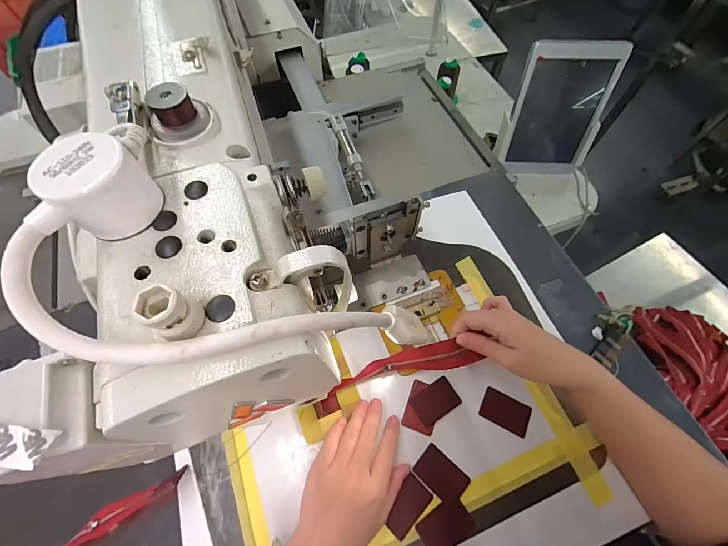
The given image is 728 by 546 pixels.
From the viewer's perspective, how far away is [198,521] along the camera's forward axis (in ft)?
1.06

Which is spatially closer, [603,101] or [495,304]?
[495,304]

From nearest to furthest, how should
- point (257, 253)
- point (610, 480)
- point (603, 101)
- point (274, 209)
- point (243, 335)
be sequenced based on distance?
point (243, 335), point (257, 253), point (274, 209), point (610, 480), point (603, 101)

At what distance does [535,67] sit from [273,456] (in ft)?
2.19

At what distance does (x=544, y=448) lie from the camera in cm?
34.8

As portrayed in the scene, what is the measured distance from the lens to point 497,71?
1.48 m

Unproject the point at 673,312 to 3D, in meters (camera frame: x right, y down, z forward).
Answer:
(0.663, 0.084, 0.690)

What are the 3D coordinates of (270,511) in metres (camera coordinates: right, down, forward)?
(-0.095, 0.240, 0.325)

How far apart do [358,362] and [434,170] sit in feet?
1.12

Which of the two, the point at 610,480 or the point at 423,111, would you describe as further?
the point at 423,111

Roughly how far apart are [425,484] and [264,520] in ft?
0.55

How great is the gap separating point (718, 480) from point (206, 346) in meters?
0.42

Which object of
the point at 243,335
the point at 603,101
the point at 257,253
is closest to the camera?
the point at 243,335

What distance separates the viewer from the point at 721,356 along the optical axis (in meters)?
0.62

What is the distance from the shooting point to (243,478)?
0.34m

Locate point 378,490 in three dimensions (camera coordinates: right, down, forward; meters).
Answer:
(0.012, 0.191, 0.283)

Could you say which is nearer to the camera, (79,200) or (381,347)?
(79,200)

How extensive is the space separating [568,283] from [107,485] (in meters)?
0.60

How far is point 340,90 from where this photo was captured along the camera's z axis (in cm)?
63.2

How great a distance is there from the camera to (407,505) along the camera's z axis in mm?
327

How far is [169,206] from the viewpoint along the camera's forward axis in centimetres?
17.1

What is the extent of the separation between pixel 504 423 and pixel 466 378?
0.198 feet

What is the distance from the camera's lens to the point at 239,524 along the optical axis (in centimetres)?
32.1
